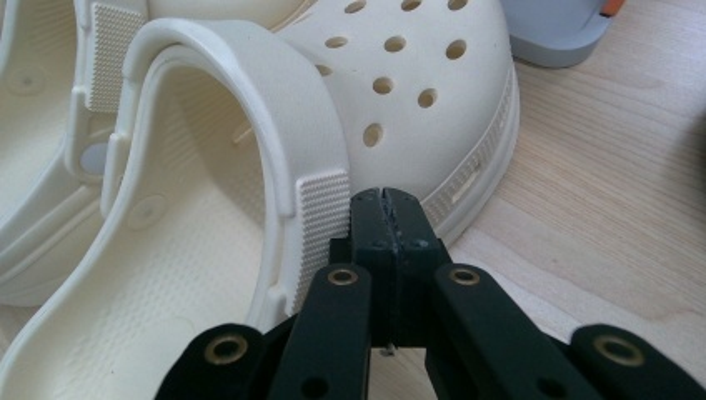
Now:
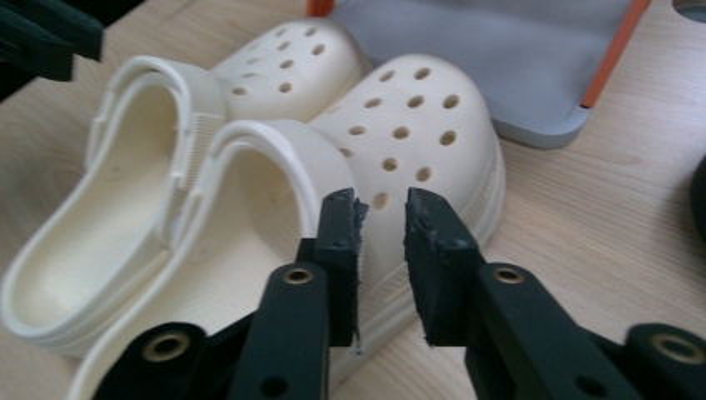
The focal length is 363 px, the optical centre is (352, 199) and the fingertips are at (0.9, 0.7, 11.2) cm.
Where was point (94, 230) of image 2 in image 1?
[3, 161]
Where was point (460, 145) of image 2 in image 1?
[471, 59]
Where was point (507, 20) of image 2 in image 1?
out of view
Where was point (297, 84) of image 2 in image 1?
out of view
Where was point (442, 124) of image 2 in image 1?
[447, 31]
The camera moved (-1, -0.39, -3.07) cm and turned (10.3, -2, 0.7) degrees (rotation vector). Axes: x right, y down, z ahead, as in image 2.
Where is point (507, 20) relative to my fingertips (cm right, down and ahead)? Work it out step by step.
Match in image 1: out of view, so can't triangulate
Depth: about 28.5 cm
Right of the camera: about 12.3 cm
Down from the camera: about -14.2 cm
Offset = (right, down, depth) - fingertips = (12.3, -14.2, 28.5) - (0.9, 0.7, 11.2) = (11.4, -14.9, 17.3) cm
If I closed now, would that point be between the fingertips? no
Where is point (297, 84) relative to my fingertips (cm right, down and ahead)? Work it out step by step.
Match in image 1: out of view, so can't triangulate
Depth: about 20.9 cm
Right of the camera = (x - centre x) * depth / focal length = (297 - 352) * 20.9 / 363 = -3.2 cm
Down from the camera = (y - centre y) * depth / focal length = (84 - 199) * 20.9 / 363 = -6.6 cm
Offset = (right, down, depth) - fingertips = (-3.2, -6.6, 20.9) - (0.9, 0.7, 11.2) = (-4.1, -7.3, 9.7) cm
If I closed now, would that point be between the fingertips? no
